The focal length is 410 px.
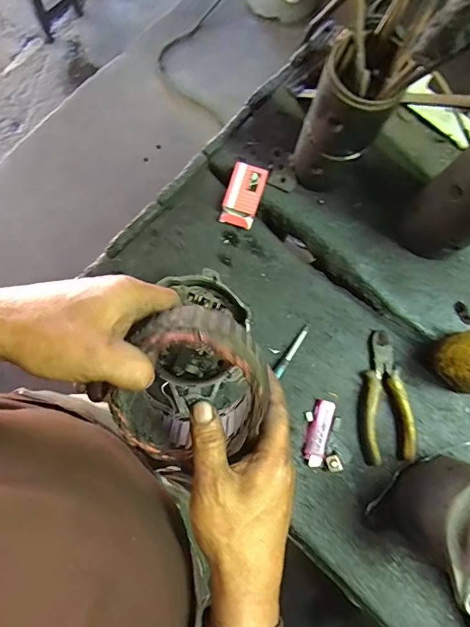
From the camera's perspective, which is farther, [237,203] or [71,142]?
[71,142]

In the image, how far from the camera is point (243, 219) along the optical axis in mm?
532

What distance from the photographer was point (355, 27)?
14.83 inches

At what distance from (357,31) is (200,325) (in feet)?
1.045

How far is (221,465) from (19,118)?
1982 millimetres

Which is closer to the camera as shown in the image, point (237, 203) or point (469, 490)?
point (469, 490)

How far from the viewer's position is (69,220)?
152.3 cm

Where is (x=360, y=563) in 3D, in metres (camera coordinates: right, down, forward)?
(0.145, 0.290, 0.468)

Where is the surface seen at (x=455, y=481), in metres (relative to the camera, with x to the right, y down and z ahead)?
(0.215, 0.164, 0.396)

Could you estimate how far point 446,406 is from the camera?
507 millimetres

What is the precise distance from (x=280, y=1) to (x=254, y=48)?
239 mm

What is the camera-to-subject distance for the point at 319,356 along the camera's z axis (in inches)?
20.50

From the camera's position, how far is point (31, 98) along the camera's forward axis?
179.0cm

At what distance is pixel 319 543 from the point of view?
0.473 m

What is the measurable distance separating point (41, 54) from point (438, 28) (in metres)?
2.069

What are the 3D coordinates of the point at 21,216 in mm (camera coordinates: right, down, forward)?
(-783, -354, 1481)

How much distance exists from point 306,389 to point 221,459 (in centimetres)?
25.4

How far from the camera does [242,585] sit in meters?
0.263

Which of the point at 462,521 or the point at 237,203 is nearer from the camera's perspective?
the point at 462,521

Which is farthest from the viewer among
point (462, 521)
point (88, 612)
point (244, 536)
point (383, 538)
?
point (383, 538)

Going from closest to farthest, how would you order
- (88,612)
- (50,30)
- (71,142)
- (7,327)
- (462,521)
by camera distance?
(88,612)
(7,327)
(462,521)
(71,142)
(50,30)

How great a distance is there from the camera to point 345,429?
0.503 meters

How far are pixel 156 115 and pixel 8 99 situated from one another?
0.773 m
